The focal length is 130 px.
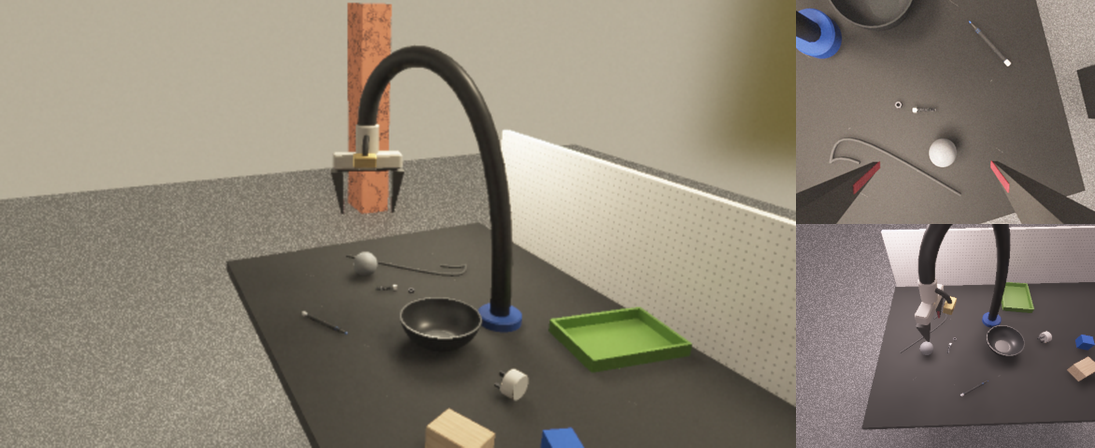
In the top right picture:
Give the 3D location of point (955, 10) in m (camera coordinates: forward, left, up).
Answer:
(0.280, -0.021, 0.214)

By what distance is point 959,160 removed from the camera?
0.298 metres

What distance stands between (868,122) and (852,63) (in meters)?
0.131

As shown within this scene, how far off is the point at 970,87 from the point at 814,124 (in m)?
0.357

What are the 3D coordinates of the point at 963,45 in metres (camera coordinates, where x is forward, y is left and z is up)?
(0.284, -0.038, 0.143)

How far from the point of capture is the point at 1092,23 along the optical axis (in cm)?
113.3

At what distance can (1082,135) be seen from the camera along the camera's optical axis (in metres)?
1.190

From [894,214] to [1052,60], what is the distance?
154.7 centimetres

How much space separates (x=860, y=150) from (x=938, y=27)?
322 mm

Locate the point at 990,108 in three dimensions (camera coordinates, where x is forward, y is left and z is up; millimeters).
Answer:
(290, -101, 6)

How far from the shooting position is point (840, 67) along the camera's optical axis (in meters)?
0.292

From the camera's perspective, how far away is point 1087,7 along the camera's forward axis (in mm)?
1127

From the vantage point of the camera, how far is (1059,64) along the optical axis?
45.61 inches

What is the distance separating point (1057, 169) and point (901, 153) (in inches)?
14.35

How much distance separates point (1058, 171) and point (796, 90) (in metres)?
0.618

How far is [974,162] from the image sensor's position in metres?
0.298

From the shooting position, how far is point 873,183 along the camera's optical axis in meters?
0.305

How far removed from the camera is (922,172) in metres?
0.295
